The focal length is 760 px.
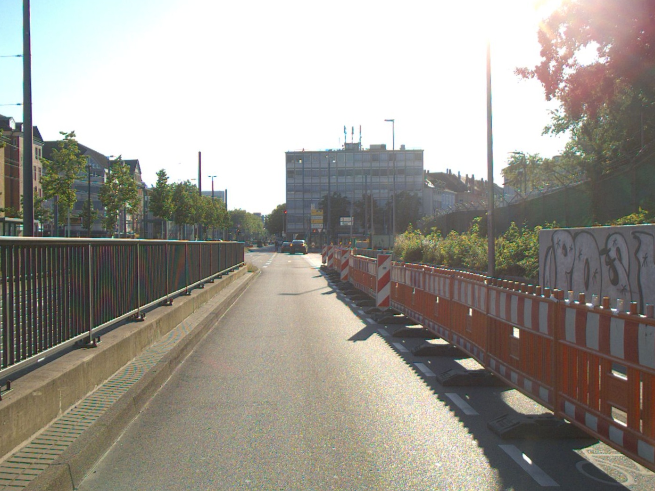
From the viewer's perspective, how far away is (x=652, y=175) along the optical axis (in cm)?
1497

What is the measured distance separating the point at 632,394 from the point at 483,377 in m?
3.24

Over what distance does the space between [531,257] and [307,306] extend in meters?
5.43

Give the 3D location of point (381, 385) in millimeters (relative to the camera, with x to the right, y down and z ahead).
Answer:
(578, 1421, 8169)

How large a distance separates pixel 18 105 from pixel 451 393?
2170 centimetres

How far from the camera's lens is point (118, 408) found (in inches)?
244

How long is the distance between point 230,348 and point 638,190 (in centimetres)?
956

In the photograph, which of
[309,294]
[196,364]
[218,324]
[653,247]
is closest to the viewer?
[196,364]

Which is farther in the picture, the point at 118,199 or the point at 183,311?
the point at 118,199

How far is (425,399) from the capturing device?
7.45 m

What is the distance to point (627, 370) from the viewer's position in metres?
5.17

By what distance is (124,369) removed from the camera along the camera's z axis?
25.6 ft

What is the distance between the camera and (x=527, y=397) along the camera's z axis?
7.61m

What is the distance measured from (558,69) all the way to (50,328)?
32113 millimetres

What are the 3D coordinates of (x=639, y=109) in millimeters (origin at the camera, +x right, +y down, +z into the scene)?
(12006, -5000, 29698)

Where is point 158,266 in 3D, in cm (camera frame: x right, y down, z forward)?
(-254, 30, 1135)

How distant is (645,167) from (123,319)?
436 inches

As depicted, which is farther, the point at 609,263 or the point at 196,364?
the point at 609,263

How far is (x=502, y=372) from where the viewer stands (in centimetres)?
798

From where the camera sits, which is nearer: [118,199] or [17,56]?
[17,56]

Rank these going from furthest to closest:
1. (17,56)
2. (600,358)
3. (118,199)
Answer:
1. (118,199)
2. (17,56)
3. (600,358)

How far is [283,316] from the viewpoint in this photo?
15.5 m

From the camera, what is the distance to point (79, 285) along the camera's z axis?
23.0 ft
